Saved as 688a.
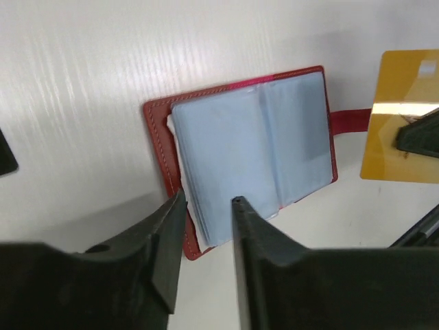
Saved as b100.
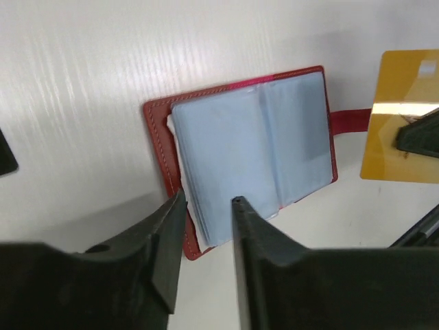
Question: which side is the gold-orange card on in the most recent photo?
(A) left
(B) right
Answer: B

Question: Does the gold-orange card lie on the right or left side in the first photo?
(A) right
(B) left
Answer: A

